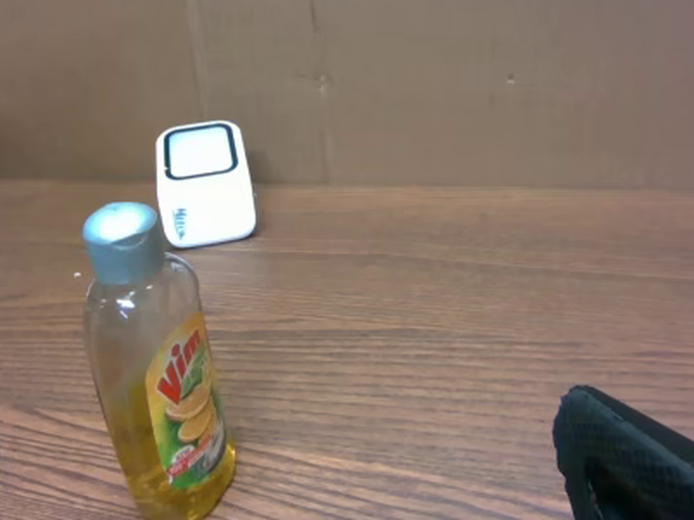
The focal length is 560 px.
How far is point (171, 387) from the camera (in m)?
0.249
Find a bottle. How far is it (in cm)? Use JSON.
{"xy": [149, 355], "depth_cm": 23.9}
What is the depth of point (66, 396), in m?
0.375
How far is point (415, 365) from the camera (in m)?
0.367
